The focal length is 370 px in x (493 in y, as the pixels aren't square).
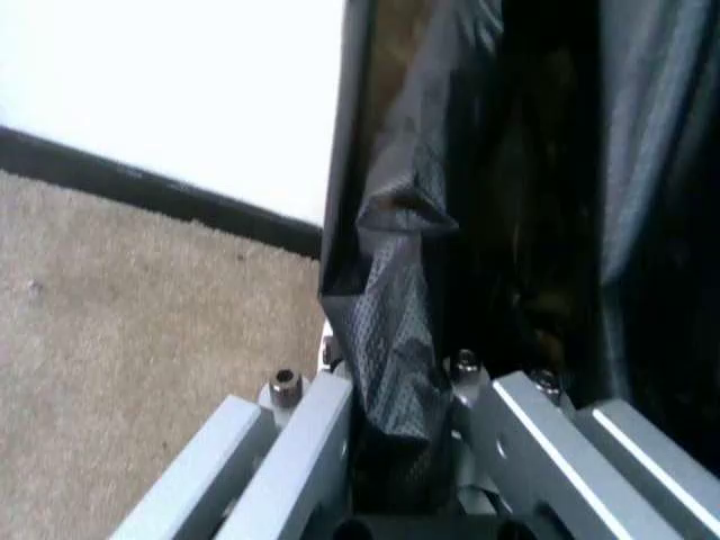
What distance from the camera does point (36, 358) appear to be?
39.4 centimetres

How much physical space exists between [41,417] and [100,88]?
282mm

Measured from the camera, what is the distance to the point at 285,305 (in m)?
0.525

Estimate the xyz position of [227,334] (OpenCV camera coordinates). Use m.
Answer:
(-0.172, 0.058, 0.477)

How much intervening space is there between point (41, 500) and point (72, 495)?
0.079 ft

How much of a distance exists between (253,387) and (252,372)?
1.5 centimetres

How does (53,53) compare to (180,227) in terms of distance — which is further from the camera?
(180,227)

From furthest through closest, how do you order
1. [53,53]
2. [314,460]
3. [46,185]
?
[46,185]
[53,53]
[314,460]

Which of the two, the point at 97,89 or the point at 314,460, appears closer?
the point at 314,460

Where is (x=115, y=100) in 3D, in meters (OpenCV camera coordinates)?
(-0.295, -0.159, 0.436)

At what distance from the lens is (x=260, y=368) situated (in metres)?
0.471

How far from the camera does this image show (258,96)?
0.426 meters

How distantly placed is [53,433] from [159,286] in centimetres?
16.2

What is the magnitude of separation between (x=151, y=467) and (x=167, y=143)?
0.967 feet

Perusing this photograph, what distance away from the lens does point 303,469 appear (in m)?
0.067

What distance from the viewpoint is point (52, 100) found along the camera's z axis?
438mm

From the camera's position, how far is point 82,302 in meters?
0.436

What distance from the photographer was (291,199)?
51.9 cm

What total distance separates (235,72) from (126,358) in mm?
279

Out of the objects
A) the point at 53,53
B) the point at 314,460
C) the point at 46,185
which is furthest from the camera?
the point at 46,185

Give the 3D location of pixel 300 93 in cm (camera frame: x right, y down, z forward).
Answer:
(-6.7, -15.8, 42.3)

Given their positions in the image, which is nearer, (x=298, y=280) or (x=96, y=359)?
(x=96, y=359)

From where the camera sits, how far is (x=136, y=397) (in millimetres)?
408
